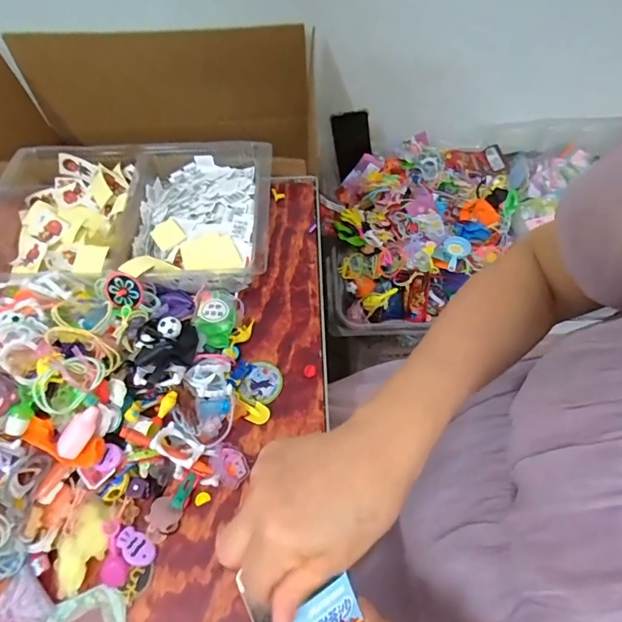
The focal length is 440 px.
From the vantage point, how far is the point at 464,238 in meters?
0.75

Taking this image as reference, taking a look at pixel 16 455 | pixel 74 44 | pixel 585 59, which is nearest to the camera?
pixel 16 455

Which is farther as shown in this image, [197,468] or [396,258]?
[396,258]

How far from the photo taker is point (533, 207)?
85.9 centimetres

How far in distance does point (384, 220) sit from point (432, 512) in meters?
0.52

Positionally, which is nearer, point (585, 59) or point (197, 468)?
point (197, 468)

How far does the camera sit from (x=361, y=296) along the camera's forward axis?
0.75 meters

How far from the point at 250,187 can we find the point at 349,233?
277 mm

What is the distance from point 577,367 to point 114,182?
0.54 meters

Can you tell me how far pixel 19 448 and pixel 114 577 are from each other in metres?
0.13

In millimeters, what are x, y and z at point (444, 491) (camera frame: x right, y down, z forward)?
(114, 155, 377)

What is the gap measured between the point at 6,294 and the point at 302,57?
592mm

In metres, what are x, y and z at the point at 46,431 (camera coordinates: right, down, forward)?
(-0.225, 0.102, 0.375)

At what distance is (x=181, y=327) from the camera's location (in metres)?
0.44

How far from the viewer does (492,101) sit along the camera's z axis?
850 mm

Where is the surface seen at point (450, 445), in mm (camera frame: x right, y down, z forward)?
(126, 121, 397)

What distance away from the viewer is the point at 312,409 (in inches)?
16.91

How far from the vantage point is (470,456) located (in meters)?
0.37

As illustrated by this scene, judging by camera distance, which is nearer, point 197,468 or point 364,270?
point 197,468

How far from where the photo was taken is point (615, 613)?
19.1 centimetres

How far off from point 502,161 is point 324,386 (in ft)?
2.19

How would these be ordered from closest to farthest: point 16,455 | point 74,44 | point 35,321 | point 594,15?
1. point 16,455
2. point 35,321
3. point 594,15
4. point 74,44

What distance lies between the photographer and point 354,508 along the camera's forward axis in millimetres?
242
